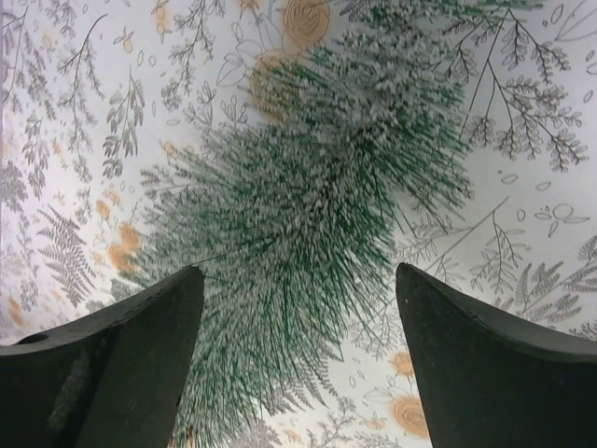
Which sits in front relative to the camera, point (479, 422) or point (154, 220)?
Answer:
Point (479, 422)
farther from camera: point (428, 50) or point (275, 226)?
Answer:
Point (275, 226)
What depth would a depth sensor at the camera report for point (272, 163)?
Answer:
0.242 m
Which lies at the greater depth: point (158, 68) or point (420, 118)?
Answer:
Point (158, 68)
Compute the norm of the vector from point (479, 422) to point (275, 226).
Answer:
0.197 m
